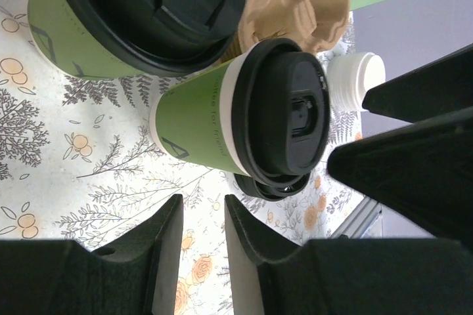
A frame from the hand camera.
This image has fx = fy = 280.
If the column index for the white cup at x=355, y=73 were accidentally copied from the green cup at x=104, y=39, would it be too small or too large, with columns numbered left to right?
too small

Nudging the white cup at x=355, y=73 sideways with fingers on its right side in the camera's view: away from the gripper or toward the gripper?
toward the gripper

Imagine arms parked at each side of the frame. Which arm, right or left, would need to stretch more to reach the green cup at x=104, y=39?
right

